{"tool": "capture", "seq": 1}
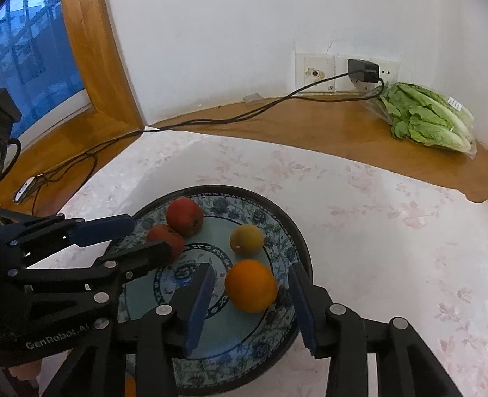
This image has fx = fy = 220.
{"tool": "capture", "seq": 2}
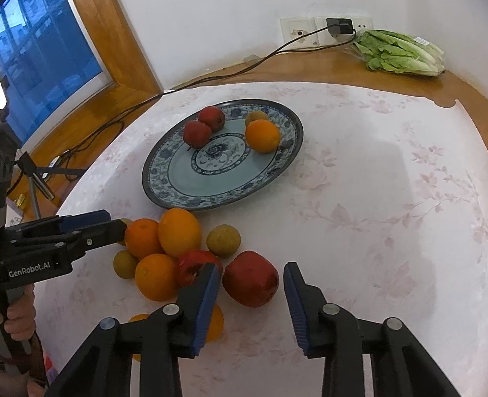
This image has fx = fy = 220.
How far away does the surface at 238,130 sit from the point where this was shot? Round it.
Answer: 25 cm
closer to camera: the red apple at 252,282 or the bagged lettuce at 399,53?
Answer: The red apple
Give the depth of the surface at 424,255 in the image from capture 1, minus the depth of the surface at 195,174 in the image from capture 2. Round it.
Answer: -8 cm
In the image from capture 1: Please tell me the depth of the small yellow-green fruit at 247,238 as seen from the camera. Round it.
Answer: 15 cm
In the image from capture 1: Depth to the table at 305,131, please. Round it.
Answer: 31 cm
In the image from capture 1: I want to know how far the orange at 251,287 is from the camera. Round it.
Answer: 12 cm
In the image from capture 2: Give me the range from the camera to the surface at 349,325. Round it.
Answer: 6 cm
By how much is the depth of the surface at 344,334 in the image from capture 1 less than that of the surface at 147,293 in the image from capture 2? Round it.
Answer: 7 cm
